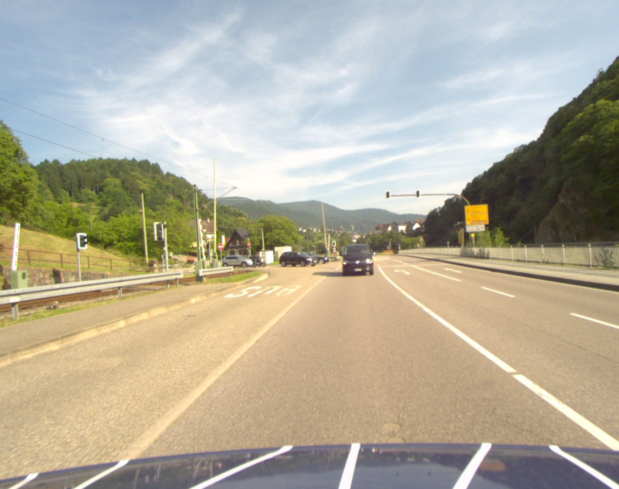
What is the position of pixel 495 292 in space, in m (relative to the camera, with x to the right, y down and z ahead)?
(6.79, 1.72, 13.16)

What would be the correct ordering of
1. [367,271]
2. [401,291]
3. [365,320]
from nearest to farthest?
[365,320] < [401,291] < [367,271]

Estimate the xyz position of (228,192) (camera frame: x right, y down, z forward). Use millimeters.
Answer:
(-6521, -4417, 34090)

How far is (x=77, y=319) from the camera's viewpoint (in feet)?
35.0

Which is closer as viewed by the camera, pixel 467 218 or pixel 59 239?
pixel 467 218

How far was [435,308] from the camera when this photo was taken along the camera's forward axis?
33.6 feet

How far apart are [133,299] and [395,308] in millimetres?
9721

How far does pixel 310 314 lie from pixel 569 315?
641 centimetres

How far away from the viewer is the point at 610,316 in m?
7.98

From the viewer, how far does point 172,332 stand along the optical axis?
8.93 meters

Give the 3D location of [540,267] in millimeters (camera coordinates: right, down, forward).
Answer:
(13416, 1328, 20750)

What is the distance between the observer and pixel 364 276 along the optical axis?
23.9 meters

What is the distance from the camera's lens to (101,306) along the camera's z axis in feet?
43.1

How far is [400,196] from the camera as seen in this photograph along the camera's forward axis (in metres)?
38.2

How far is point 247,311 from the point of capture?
37.2 ft

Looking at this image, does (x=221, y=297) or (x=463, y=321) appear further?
(x=221, y=297)

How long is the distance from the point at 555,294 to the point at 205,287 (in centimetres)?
1429

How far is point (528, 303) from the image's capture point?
10250 mm

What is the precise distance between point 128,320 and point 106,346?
6.84ft

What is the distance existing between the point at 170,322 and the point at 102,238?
244ft

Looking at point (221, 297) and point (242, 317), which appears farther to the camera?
point (221, 297)

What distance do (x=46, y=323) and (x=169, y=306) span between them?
2.90 metres

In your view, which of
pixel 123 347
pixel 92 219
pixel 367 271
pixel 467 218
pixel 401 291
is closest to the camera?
pixel 123 347
